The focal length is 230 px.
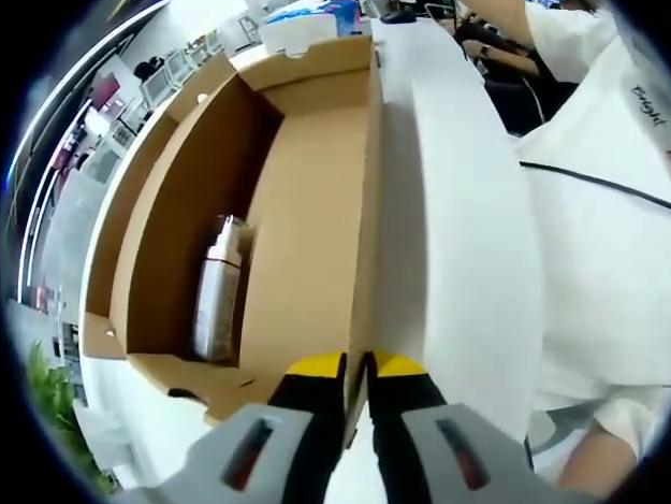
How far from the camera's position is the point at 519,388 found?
4.12 inches

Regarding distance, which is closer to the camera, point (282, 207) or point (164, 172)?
point (164, 172)

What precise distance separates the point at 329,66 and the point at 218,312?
250 mm

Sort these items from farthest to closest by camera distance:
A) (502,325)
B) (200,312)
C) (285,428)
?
(200,312), (502,325), (285,428)

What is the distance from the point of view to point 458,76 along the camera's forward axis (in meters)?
0.218

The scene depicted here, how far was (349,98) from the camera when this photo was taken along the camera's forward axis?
214 mm

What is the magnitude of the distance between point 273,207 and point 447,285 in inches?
6.41

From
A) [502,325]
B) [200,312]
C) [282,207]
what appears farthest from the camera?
[282,207]

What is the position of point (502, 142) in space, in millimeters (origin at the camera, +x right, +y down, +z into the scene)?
(175, -118, 170)

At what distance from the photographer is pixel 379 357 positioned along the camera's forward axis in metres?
0.096

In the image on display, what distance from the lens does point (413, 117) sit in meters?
0.206

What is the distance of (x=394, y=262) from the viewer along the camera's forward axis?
0.537ft

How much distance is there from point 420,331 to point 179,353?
19.0 centimetres

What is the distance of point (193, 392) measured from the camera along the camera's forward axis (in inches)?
3.36

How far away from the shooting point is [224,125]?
184 millimetres

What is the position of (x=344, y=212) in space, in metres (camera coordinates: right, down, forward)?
(0.007, -0.032, 0.183)

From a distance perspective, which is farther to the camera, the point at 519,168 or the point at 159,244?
the point at 519,168

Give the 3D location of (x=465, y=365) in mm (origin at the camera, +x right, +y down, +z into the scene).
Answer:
(90, 80, 126)

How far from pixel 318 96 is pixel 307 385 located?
268 millimetres

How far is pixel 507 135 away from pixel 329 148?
199mm

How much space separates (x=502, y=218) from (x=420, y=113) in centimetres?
14.7

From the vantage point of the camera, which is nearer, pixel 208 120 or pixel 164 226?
pixel 164 226

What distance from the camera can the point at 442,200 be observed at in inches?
6.65
